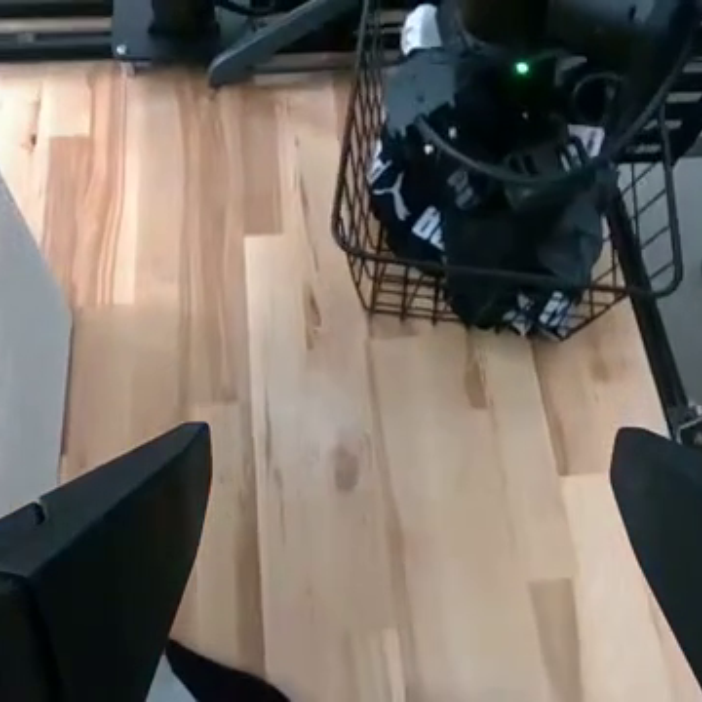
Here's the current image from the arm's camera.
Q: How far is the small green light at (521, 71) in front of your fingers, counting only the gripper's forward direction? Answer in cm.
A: 32.1
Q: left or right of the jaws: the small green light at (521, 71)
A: right
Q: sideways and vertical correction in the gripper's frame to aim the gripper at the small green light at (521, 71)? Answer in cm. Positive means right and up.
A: (8.8, 8.8)
